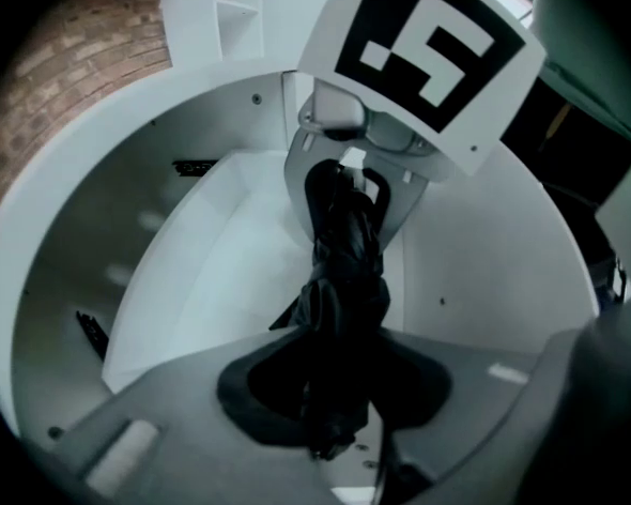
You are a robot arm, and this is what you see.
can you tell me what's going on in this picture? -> it's a wide-angle view from a gripper looking into a white drawer-like space, with a black-and-white square marker near the top and some reddish-brown brick-like surface in the corner.
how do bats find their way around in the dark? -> most bats use echolocation, making high-pitched sounds and listening for the echoes.
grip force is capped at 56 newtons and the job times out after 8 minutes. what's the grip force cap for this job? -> 56 newtons
Distance, the spot at pixel <453, 216> to the spot at pixel <313, 163> in m? -> 0.168 m
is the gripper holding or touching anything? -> there's a dark, crumpled-looking shape in the middle by the gripper, but it's hard to tell if it's actually being held.
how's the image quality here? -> a bit soft, with wide-angle distortion and dark corners
